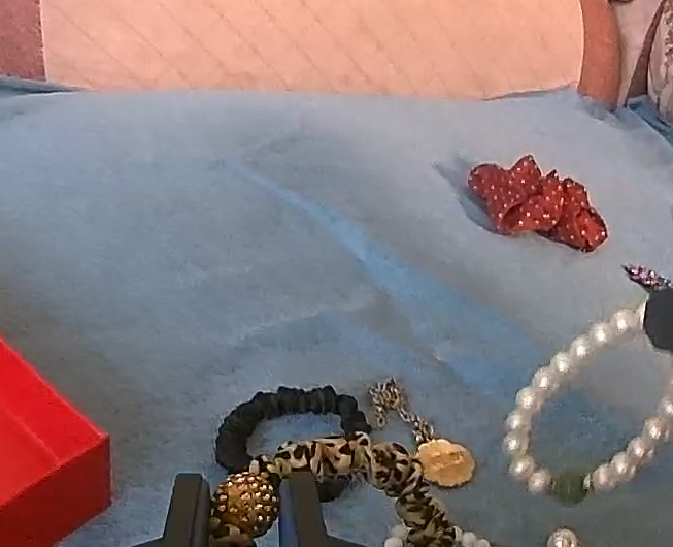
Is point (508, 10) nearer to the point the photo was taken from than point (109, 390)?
no

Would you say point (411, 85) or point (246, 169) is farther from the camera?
point (411, 85)

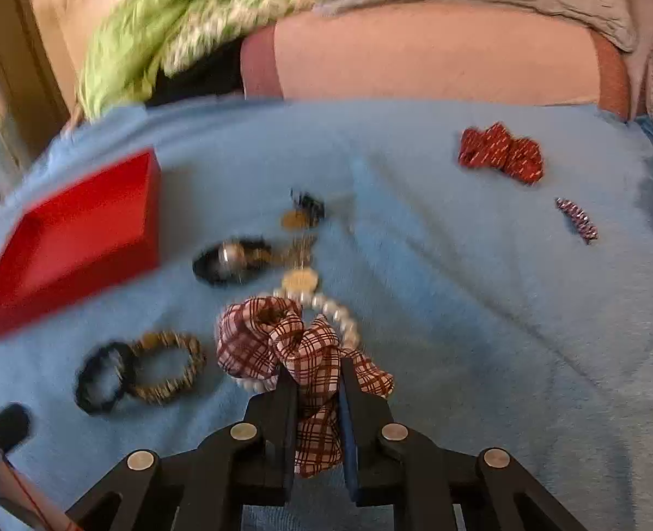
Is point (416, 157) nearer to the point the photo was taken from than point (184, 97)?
yes

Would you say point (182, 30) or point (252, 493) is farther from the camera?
point (182, 30)

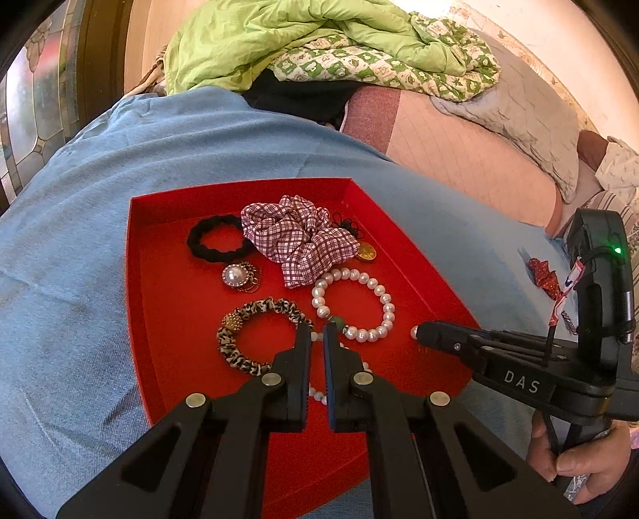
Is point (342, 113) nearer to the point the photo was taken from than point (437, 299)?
no

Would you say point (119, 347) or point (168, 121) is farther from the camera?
point (168, 121)

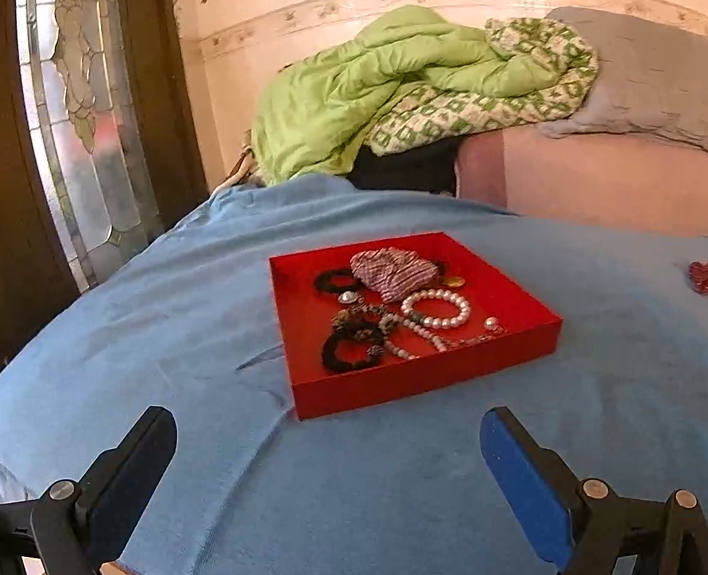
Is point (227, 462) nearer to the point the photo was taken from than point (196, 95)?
yes

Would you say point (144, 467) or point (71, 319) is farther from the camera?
point (71, 319)

